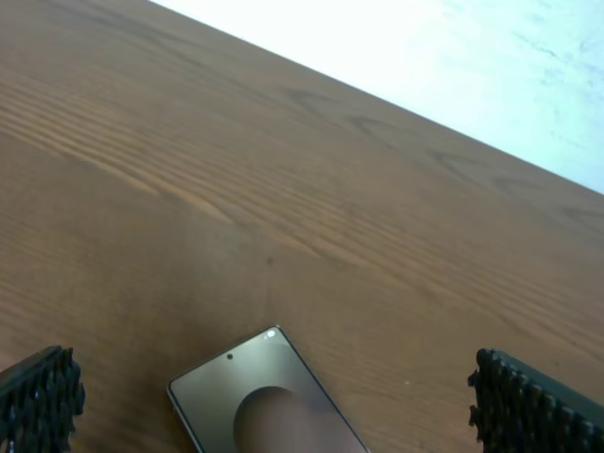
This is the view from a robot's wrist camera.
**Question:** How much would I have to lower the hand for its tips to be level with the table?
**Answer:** The tool tip's height over the table is 13.8 centimetres.

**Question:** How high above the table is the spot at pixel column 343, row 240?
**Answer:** Measured up from the table, the spot at pixel column 343, row 240 is at 0.0 centimetres.

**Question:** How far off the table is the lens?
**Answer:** The lens's height over the table is 22.5 centimetres.

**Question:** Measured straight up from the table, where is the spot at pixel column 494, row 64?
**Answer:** Measured up from the table, the spot at pixel column 494, row 64 is at 10.1 centimetres.

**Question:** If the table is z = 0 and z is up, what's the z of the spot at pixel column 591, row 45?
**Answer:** The spot at pixel column 591, row 45 is 16.6 centimetres above the table.

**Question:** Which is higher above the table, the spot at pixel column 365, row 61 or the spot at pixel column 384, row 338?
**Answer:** Of the spot at pixel column 365, row 61 and the spot at pixel column 384, row 338, the spot at pixel column 365, row 61 is higher.

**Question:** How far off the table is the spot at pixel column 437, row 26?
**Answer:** The spot at pixel column 437, row 26 is 11.4 centimetres above the table.

